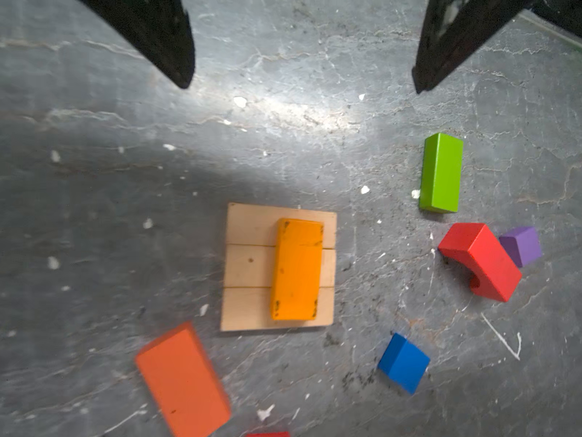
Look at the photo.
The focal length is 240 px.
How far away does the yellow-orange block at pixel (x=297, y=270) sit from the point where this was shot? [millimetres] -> 152 mm
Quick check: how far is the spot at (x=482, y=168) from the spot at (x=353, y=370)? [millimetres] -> 213 mm
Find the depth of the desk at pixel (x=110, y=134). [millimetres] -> 155 mm
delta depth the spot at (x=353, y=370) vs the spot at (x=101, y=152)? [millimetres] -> 34 mm
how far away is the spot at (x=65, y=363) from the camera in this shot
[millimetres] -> 146 mm
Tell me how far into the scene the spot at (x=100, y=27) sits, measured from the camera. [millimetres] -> 156 mm
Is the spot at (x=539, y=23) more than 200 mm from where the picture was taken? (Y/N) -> Y
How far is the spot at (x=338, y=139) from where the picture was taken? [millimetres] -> 192 mm
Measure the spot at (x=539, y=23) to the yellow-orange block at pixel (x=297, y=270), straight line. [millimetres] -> 381 mm
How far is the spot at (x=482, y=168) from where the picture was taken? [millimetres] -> 229 mm
